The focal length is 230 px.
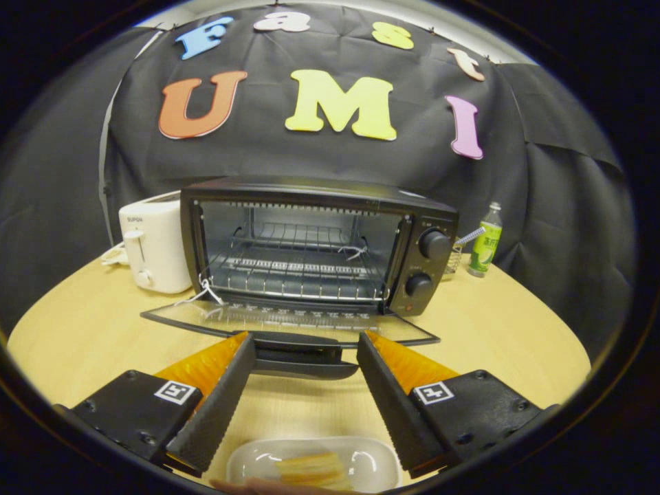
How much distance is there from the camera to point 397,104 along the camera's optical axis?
0.581 metres

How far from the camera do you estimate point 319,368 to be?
12.7 cm

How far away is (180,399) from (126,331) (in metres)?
0.263

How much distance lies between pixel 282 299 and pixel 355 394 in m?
0.167

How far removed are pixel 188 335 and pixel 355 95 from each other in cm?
80.9

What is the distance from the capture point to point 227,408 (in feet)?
0.226

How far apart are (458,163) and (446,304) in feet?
1.895

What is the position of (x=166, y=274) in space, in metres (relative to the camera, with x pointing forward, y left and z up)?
(0.259, 0.232, -0.043)

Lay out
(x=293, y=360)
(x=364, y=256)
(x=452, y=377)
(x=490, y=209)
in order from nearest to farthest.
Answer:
1. (x=452, y=377)
2. (x=293, y=360)
3. (x=364, y=256)
4. (x=490, y=209)

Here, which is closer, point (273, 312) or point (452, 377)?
point (452, 377)

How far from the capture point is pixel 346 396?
0.173m

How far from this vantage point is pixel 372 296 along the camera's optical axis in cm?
29.0

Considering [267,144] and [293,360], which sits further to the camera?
[267,144]

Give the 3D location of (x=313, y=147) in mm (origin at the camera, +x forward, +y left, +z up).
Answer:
(582, 42, 327)

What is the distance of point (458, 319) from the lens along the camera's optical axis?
0.304 m

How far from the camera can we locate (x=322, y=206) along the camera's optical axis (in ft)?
0.714

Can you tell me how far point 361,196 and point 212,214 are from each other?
181 mm

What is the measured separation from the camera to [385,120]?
0.587m

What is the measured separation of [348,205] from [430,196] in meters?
0.561

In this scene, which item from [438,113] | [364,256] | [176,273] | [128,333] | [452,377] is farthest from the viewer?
[438,113]

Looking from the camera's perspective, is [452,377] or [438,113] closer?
[452,377]

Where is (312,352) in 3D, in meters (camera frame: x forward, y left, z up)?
(0.141, 0.011, -0.084)

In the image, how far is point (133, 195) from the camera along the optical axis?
529 mm
